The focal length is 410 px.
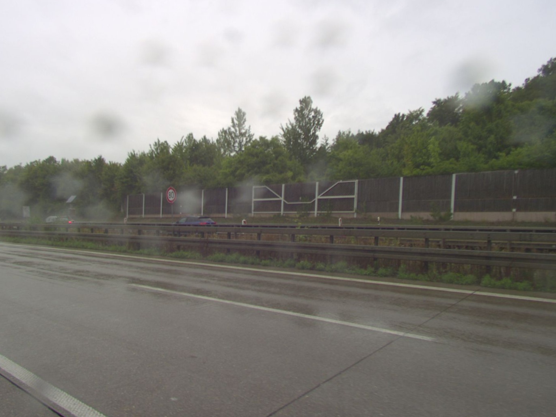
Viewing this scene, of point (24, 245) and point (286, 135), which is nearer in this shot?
point (24, 245)

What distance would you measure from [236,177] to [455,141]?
23408 millimetres

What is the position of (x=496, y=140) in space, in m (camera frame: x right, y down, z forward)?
(18.79, -5.76, 38.15)

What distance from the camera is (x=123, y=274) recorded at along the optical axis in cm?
1004

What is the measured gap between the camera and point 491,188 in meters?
32.2

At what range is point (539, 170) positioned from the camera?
3060 cm

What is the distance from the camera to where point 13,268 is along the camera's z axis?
10780 millimetres

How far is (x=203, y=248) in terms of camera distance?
1423 cm

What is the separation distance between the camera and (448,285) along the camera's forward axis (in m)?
9.46

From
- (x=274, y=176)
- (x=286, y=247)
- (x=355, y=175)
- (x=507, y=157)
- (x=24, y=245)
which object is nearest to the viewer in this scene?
(x=286, y=247)

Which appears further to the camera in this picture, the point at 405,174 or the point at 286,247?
the point at 405,174

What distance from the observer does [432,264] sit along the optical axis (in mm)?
11377

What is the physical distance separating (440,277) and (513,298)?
1.40m

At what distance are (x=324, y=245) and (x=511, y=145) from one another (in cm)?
3326

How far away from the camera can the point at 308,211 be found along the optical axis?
1610 inches

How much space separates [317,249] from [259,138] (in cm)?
4008

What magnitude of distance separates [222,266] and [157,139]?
49.5m

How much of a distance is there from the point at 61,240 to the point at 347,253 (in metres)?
16.4

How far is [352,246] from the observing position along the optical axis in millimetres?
11175

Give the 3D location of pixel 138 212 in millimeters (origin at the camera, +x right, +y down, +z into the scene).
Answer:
(-20325, 479, 56951)

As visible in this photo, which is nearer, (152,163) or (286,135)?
(152,163)

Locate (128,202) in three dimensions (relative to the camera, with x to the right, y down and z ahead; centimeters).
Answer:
(-2239, -98, 5839)

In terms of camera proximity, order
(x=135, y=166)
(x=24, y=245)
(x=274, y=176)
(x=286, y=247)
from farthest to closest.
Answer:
(x=135, y=166) > (x=274, y=176) > (x=24, y=245) > (x=286, y=247)
